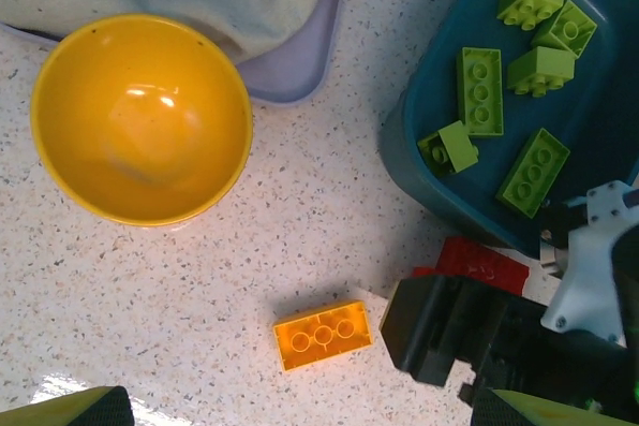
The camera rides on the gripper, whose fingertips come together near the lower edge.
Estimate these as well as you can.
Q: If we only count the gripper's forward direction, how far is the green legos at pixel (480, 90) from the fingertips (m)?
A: 0.267 m
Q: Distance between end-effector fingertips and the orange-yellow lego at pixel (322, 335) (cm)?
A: 18.8 cm
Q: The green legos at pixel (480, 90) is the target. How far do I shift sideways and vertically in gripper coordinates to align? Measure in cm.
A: right 13.2 cm, up 4.3 cm
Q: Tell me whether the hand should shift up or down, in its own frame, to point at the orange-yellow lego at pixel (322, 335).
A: down
